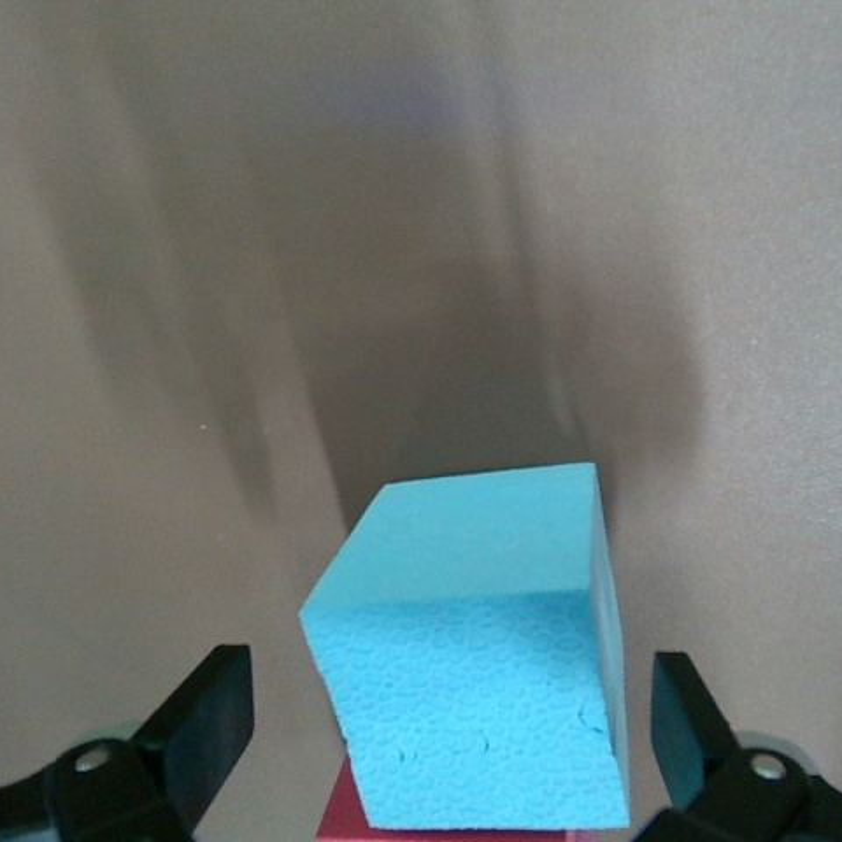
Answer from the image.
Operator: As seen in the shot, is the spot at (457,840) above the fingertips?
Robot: No.
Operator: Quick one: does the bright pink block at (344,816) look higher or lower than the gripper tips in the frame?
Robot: Lower.
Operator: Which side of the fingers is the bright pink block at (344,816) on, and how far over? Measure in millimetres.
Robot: 26 millimetres left.
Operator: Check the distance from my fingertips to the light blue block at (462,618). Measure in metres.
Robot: 0.050 metres.
